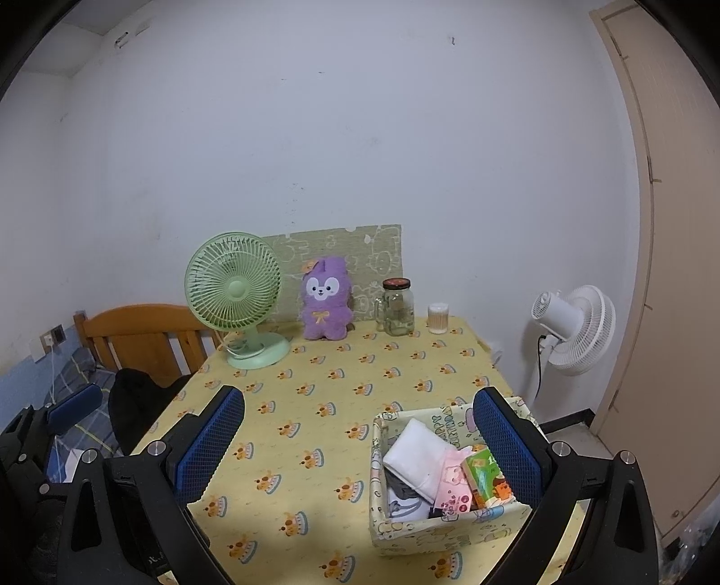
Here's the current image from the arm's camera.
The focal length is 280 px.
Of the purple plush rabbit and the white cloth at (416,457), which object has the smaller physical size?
the white cloth
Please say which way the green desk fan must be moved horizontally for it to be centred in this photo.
right
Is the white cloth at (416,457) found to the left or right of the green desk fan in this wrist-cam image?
right
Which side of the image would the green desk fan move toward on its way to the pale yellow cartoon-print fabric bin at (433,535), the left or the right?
right
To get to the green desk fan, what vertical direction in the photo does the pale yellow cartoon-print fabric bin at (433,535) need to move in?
up
